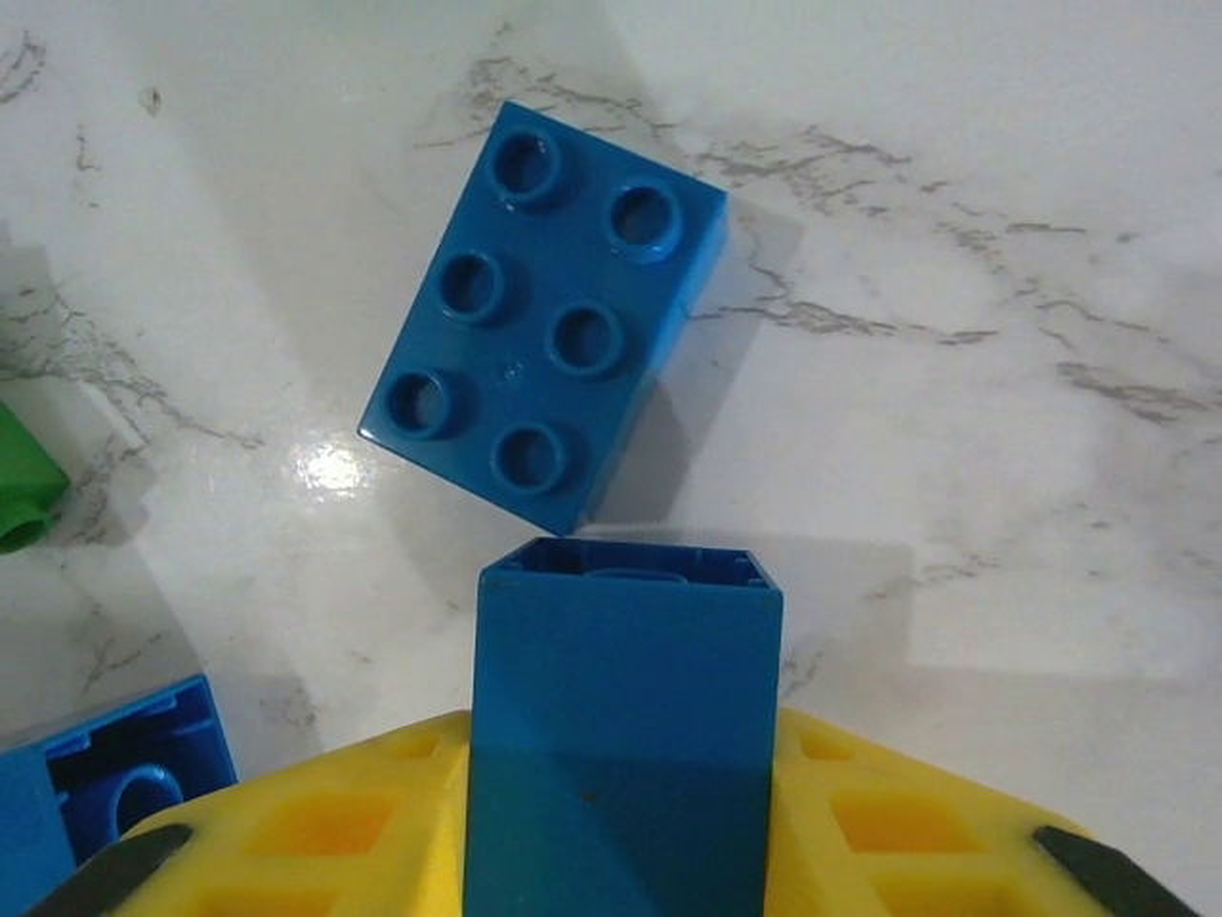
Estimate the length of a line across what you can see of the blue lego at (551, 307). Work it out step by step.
True size ≈ 4.6 cm
Edge pixels: (468, 490), (623, 151)
Apparent size = √((623 - 468)² + (490 - 151)²) = 373 px
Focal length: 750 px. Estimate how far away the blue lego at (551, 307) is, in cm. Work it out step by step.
Depth = focal length · true size / apparent size = 750 · 4.6 / 373 = 9.2 cm
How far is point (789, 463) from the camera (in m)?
0.109
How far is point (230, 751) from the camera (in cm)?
12.4
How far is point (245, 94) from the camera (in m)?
0.122
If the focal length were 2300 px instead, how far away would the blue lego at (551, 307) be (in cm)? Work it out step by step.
Depth = focal length · true size / apparent size = 2300 · 4.6 / 373 = 28.4 cm
